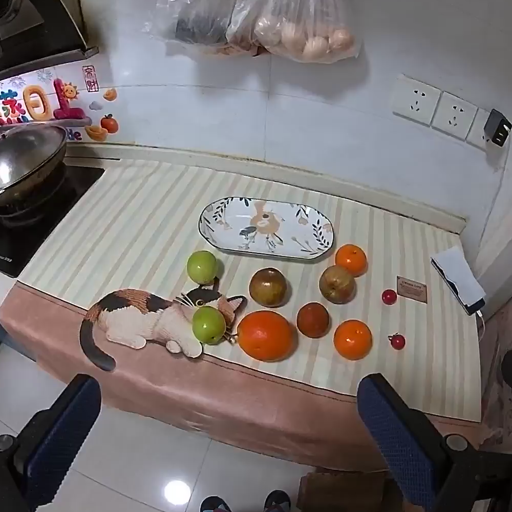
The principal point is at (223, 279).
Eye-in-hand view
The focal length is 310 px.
### What is the position of the printed cat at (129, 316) in centimeters, measured from the camera along the axes x forward, y left, z up?
(54.4, 17.5, -5.8)

